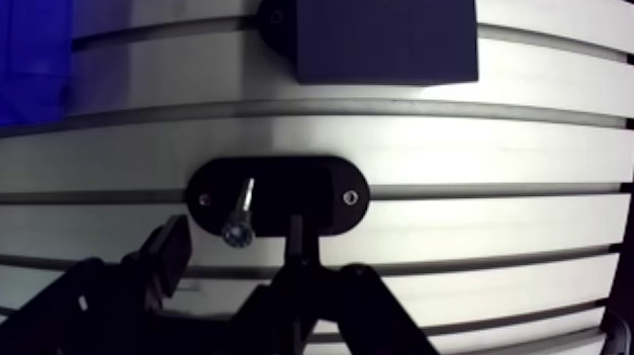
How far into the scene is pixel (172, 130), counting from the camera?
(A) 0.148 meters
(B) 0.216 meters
(B) 0.216 meters
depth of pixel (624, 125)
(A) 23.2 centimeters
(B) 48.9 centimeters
(A) 23.2 centimeters
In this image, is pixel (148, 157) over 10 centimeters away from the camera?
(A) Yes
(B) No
(A) Yes
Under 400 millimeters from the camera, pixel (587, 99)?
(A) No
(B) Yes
(B) Yes
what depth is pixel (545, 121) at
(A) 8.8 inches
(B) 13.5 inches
(A) 8.8 inches
